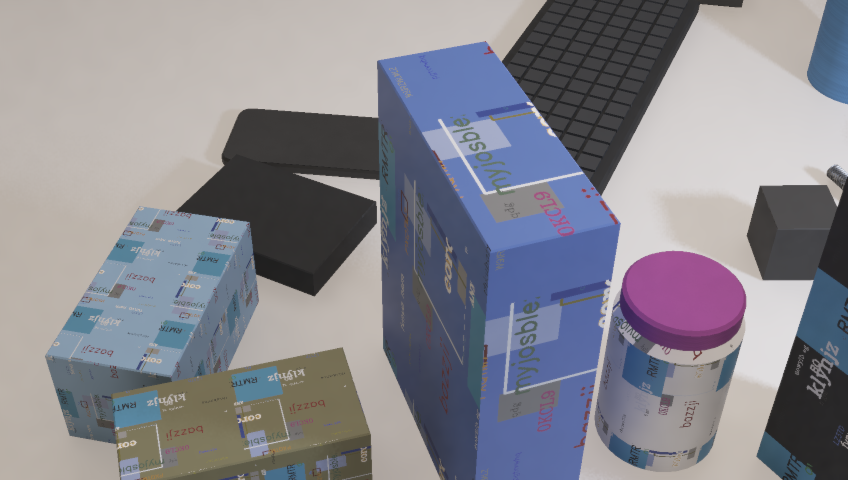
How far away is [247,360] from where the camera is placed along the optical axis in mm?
714

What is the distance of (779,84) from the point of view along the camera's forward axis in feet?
3.146

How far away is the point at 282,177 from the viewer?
821mm

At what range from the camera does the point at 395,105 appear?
563mm

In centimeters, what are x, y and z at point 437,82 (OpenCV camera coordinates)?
(0.7, -7.9, 56.3)

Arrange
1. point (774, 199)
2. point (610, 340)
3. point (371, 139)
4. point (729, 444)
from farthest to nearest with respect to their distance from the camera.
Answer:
point (371, 139)
point (774, 199)
point (729, 444)
point (610, 340)

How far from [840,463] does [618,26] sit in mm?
504

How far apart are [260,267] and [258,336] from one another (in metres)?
0.057

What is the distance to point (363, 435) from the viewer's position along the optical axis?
57.5cm

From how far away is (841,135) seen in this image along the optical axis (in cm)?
90.4

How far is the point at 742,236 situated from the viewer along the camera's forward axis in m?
0.809

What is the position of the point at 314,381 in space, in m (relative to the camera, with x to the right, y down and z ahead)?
(-0.059, 0.076, 0.602)

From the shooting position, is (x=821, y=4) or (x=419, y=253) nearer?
(x=419, y=253)

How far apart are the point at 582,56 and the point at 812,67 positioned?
0.195 m

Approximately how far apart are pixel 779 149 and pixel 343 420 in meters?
0.475

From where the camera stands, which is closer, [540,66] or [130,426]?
[130,426]

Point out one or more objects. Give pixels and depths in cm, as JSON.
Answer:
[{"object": "box", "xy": [154, 314], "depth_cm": 64.5}, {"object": "cube", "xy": [790, 230], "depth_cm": 74.4}]

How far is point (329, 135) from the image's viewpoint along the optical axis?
0.883 metres
